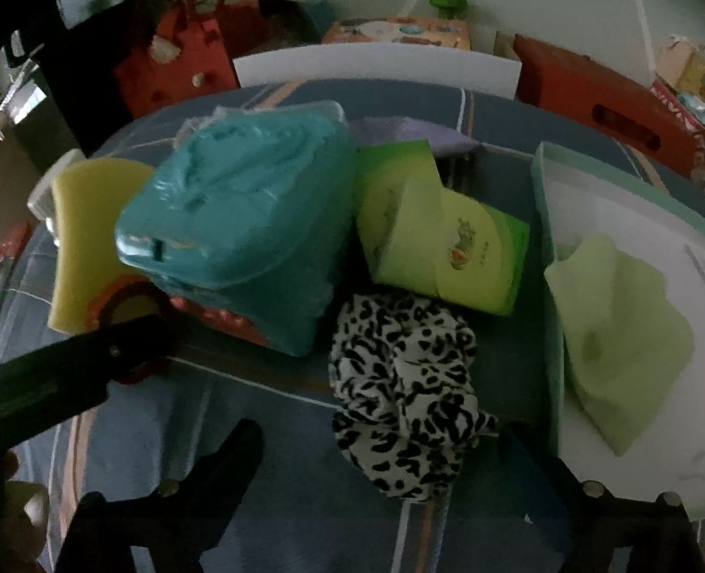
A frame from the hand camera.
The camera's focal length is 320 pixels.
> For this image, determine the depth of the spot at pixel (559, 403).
9.4 centimetres
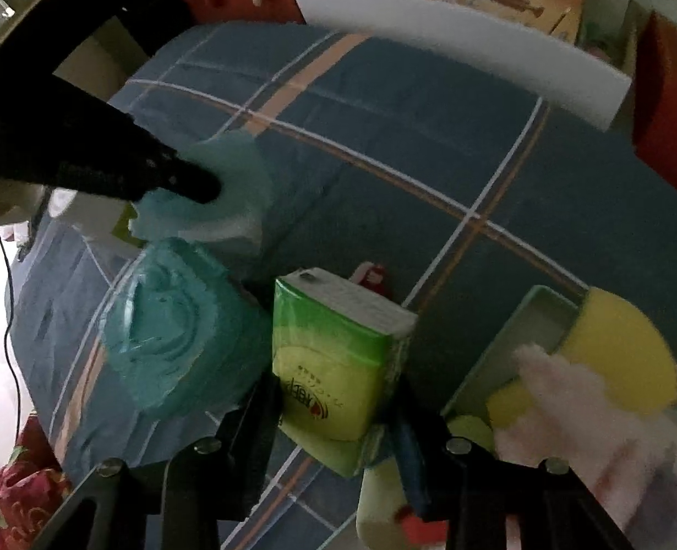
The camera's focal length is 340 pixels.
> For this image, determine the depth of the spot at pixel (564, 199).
21.2 centimetres
